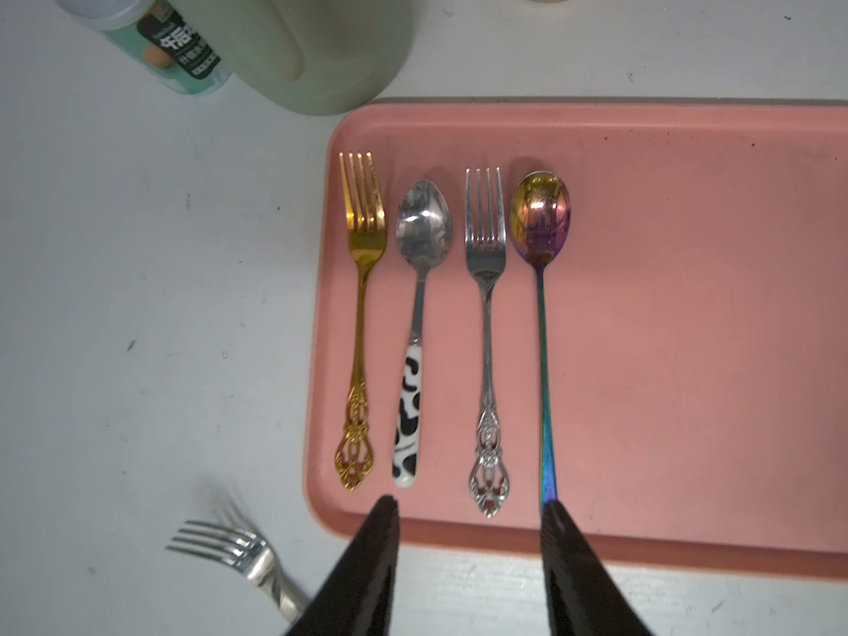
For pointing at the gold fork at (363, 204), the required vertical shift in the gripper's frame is up.
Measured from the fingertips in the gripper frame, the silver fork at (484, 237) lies 0.3 inches to the right, 0.8 inches up and 6.8 inches forward.
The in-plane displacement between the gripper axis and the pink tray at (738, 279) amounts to 6.8 inches to the right and 0.0 inches up.
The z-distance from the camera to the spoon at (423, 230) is 9.2 inches.
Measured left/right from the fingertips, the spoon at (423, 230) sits 1.3 inches to the left.
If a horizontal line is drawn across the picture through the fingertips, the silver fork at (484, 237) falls above it.
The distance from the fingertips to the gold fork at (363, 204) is 8.1 inches.
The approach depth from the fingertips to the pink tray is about 6.0 inches.
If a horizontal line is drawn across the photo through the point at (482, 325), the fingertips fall below it.
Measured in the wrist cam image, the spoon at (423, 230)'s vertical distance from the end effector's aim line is 1.0 inches up.
